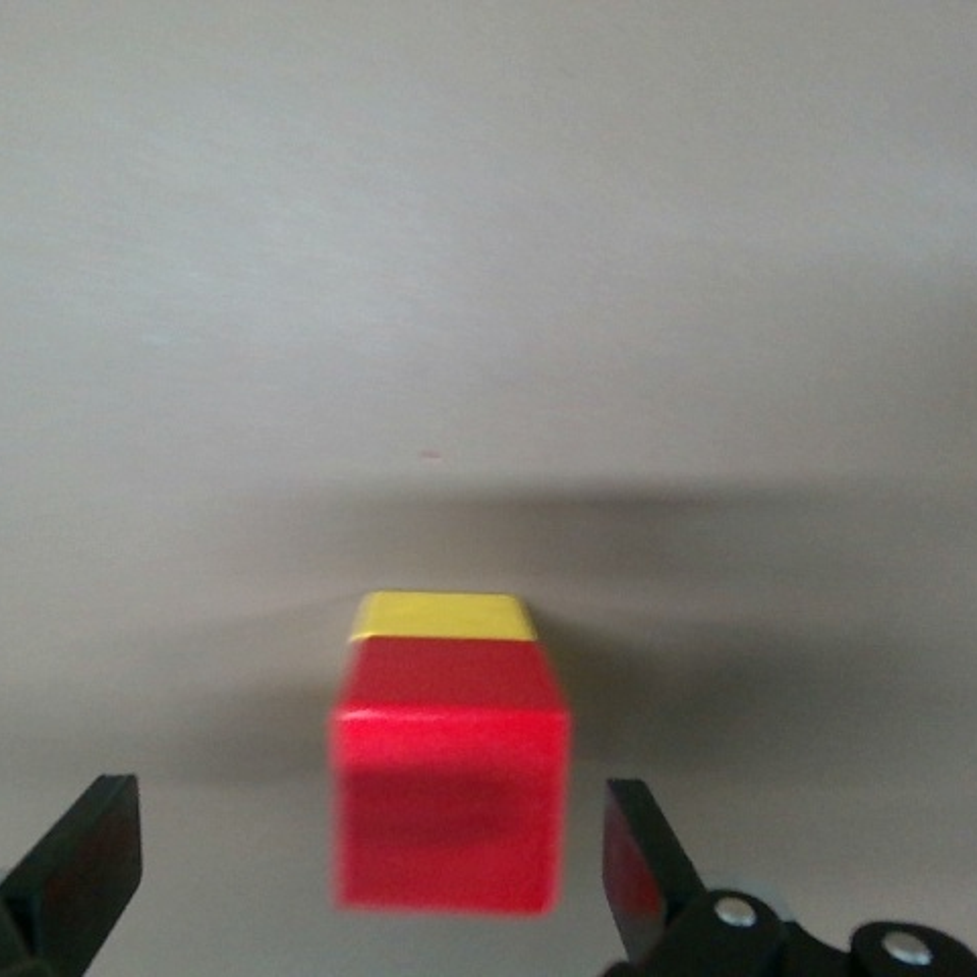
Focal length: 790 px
required lateral move for the red block seen at [450, 727]:
right
vertical error from the tool axis to the red block seen at [450, 727], wrist view:
up 1.3 cm
